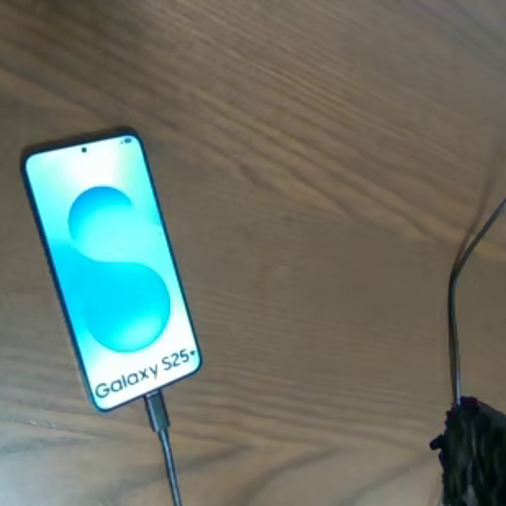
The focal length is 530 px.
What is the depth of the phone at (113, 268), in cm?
32.0
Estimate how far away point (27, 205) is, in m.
0.303
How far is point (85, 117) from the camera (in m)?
0.323
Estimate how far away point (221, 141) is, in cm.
36.8
